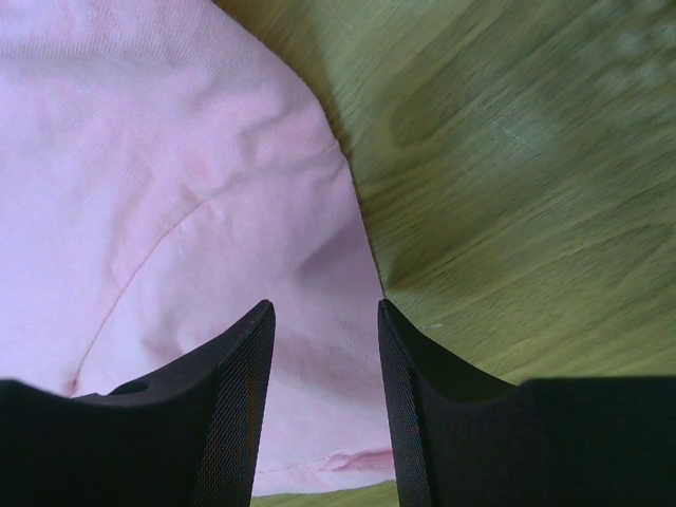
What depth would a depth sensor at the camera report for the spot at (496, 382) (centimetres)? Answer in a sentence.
The photo places the spot at (496, 382) at a depth of 7.7 cm.
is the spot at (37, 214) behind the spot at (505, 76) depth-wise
Yes.
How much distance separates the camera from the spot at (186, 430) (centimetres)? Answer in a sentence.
The z-distance from the camera to the spot at (186, 430) is 6.7 cm.
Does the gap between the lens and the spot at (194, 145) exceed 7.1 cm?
Yes.
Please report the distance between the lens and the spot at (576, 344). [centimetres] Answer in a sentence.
From the look of it, the spot at (576, 344) is 15.3 cm from the camera.
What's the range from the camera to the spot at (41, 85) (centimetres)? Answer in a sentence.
From the look of it, the spot at (41, 85) is 14.6 cm from the camera.
